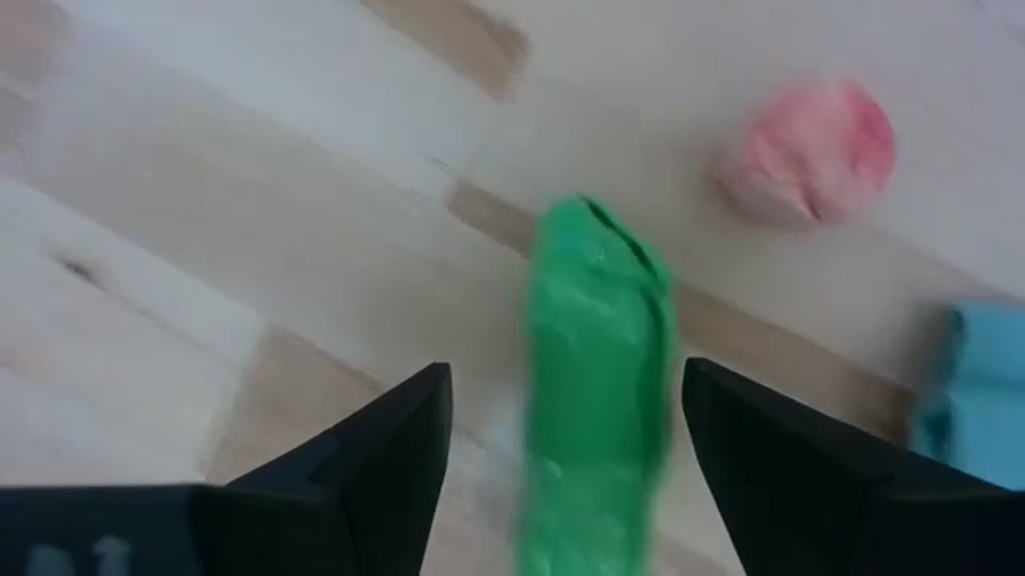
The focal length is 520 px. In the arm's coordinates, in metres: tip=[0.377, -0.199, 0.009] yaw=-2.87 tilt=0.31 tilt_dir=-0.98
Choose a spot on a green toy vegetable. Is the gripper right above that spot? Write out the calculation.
Green toy vegetable: pixel (596, 376)
Where the gripper would land: (565, 383)
Offset right in the picture ~ 0.006 m
Offset up in the picture ~ 0.006 m
Picture right, in the arm's axes = (cos(yaw), sin(yaw)) = (cos(-2.87), sin(-2.87)) = (-0.963, -0.268)
Picture up, in the arm's axes = (-sin(yaw), cos(yaw)) = (0.268, -0.963)
Move = offset right * picture right + offset up * picture up = 0.006 * (-0.963, -0.268) + 0.006 * (0.268, -0.963) = (-0.004, -0.007) m
Goal = tip + move = (0.377, -0.199) + (-0.004, -0.007) = (0.373, -0.206) m
Length of the move = sqrt((-0.004)**2 + (-0.007)**2) = 0.008 m
Lined up (within 0.02 m)? 0.008 < 0.02, so yes
